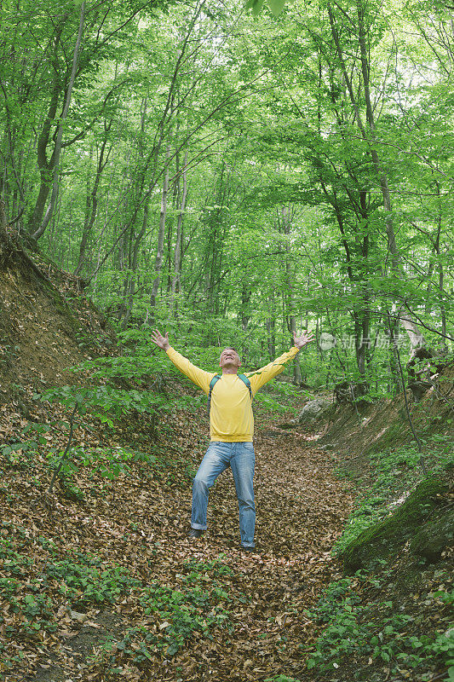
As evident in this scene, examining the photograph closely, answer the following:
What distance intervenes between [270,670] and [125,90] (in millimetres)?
13636

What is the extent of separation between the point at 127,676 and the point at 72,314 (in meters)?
7.72

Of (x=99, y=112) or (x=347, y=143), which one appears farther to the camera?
(x=99, y=112)

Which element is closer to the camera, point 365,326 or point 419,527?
point 419,527

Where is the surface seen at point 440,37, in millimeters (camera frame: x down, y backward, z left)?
(-8253, -12094, -5810)

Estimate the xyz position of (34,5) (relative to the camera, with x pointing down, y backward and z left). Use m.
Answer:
(-6.34, -8.42, 3.64)

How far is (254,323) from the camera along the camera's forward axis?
34.0m

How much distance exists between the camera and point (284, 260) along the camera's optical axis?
1581cm

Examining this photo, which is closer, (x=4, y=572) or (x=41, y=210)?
(x=4, y=572)

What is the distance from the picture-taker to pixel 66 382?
764 centimetres

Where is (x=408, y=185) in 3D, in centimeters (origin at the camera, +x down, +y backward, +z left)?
(-379, -1085, -442)

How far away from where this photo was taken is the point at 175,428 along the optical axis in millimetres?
10852

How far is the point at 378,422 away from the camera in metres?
11.6

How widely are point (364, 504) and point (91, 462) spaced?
4.17m

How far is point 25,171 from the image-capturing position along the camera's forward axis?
36.8 ft

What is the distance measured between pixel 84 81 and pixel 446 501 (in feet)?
40.8

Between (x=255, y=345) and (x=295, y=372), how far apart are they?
9.27 m

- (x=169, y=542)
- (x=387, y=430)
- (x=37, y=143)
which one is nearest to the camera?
(x=169, y=542)

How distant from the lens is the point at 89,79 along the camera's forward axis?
419 inches

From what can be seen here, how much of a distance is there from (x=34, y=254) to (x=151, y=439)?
4.74 meters

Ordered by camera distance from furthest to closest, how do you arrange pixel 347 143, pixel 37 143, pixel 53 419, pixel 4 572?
pixel 37 143 > pixel 347 143 > pixel 53 419 > pixel 4 572

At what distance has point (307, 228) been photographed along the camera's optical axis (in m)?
20.7

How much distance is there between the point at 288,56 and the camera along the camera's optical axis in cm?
1192
